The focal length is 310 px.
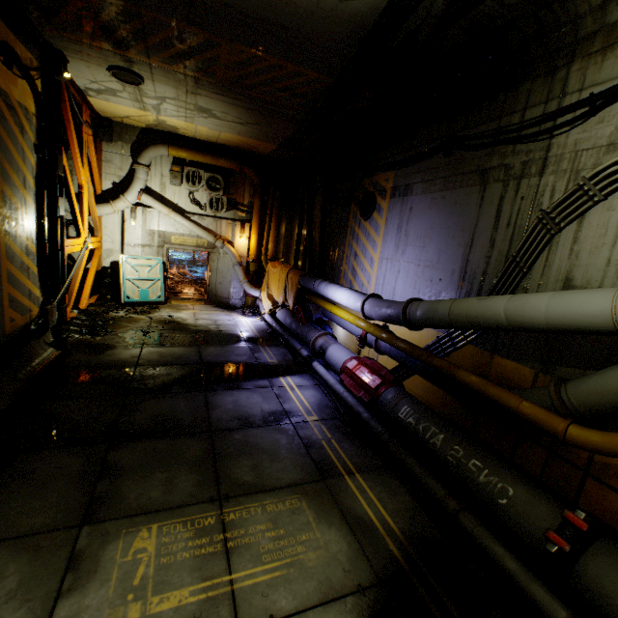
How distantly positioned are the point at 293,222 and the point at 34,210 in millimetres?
10419

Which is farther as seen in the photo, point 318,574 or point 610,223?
point 610,223

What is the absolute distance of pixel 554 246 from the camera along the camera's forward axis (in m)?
4.59

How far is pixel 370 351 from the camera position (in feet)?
29.0

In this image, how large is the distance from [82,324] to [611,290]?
39.9ft

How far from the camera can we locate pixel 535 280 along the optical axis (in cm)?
482

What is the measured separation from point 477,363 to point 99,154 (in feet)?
48.5

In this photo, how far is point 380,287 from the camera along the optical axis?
8.52 meters

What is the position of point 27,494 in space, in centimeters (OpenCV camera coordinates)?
(-341, 225, 374)

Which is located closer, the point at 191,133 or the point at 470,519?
the point at 470,519

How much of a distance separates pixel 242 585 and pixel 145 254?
1316 centimetres

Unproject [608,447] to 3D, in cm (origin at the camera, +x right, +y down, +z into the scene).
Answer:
(305, 141, 314)

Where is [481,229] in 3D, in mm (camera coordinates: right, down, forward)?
(3199, -1478, 5734)

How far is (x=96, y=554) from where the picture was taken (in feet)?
10.4

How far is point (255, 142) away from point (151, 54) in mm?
5677

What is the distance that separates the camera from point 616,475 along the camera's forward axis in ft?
12.6

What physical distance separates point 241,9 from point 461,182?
16.5 feet

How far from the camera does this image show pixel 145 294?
13.0m

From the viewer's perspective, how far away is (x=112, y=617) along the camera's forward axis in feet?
8.84

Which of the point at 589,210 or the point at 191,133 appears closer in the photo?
the point at 589,210

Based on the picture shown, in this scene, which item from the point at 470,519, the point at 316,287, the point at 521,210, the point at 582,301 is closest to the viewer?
the point at 582,301

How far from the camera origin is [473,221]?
5.89 meters

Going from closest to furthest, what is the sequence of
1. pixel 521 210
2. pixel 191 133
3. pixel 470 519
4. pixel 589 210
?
1. pixel 470 519
2. pixel 589 210
3. pixel 521 210
4. pixel 191 133
